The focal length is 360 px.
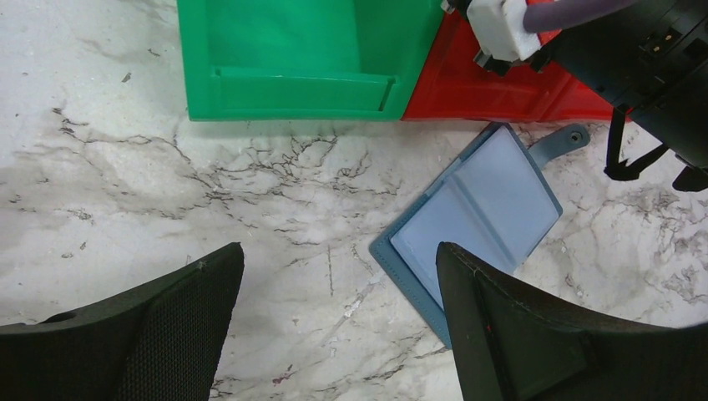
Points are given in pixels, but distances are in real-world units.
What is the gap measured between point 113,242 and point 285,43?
0.489 ft

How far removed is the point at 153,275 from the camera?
190 millimetres

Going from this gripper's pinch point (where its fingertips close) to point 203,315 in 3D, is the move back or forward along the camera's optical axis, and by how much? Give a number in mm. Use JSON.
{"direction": "back", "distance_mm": 41}

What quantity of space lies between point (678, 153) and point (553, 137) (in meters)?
0.14

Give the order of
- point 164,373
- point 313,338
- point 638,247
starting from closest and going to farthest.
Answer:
1. point 164,373
2. point 313,338
3. point 638,247

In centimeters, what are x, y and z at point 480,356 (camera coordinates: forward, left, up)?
(10.0, -3.4, -4.2)

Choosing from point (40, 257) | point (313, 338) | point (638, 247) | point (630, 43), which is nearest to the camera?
point (630, 43)

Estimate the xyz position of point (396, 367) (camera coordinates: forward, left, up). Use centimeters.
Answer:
(24.7, -2.7, -11.1)

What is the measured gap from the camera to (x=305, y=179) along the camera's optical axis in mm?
227

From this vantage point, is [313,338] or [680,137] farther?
[313,338]

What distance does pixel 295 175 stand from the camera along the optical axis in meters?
0.22

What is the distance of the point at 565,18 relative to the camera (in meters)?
0.13

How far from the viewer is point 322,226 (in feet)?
0.75

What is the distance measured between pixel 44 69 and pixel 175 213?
0.09 m

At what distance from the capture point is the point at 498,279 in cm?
10.1

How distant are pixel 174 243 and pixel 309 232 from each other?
7.6 cm

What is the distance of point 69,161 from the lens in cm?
17.7

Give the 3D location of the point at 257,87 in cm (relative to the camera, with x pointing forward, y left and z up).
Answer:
(18.0, 5.0, 5.9)

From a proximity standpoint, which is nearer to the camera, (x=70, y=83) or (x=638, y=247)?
(x=70, y=83)

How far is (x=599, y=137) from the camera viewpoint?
13.72 inches

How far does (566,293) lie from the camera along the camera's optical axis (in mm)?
320

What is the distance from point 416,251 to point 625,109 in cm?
13.9

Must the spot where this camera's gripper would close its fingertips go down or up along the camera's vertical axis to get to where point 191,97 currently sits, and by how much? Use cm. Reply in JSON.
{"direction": "up", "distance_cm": 6.9}

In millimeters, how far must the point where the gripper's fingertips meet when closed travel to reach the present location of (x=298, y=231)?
80

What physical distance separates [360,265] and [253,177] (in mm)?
88

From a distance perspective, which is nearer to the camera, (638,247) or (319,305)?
(319,305)

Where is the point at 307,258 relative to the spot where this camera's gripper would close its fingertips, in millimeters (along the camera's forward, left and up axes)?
(76, 24, -15)
